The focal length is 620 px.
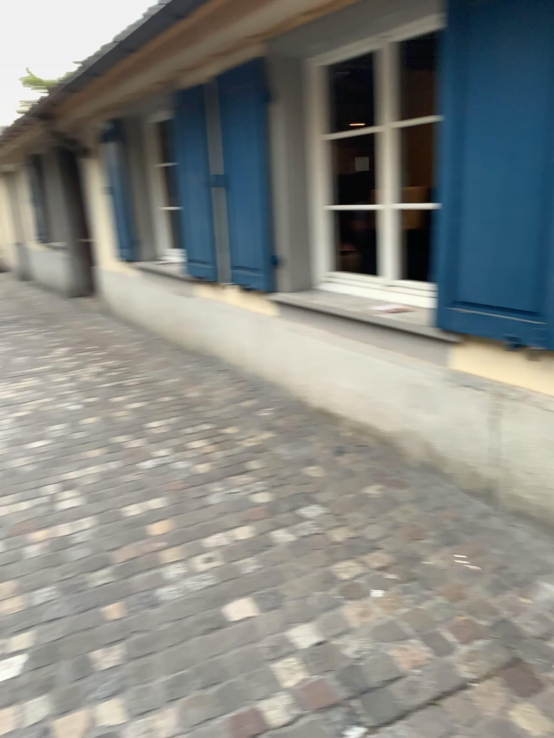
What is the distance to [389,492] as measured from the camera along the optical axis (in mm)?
2615

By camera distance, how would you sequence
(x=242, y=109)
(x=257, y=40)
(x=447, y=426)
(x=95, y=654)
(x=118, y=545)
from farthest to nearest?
1. (x=242, y=109)
2. (x=257, y=40)
3. (x=447, y=426)
4. (x=118, y=545)
5. (x=95, y=654)

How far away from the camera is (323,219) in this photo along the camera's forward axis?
3.52m

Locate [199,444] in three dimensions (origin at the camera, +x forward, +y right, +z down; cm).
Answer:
(324, -42, 41)

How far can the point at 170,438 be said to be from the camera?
11.0 ft

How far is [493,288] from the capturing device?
2178 mm

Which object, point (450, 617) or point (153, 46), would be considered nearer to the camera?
point (450, 617)

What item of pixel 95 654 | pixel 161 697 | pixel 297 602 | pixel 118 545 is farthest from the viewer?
pixel 118 545

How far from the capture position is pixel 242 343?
4.07 m

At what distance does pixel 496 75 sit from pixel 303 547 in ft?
5.81

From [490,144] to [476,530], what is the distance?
1390 millimetres

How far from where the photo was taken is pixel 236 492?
2719 mm

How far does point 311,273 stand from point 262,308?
1.21 feet

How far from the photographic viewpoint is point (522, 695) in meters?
1.63

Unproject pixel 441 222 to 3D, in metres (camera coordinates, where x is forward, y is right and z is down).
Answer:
(2.34, 0.62, -0.55)

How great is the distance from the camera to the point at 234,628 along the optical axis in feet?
6.24

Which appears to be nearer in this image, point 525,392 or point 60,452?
point 525,392

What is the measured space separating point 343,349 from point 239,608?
147cm

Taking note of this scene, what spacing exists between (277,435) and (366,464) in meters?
0.58

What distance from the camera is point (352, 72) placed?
3.15 meters

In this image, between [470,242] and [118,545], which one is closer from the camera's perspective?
[470,242]

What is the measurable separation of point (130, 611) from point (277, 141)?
2490 millimetres

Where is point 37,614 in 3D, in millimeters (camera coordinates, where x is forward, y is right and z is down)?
(2033, -794, 817)
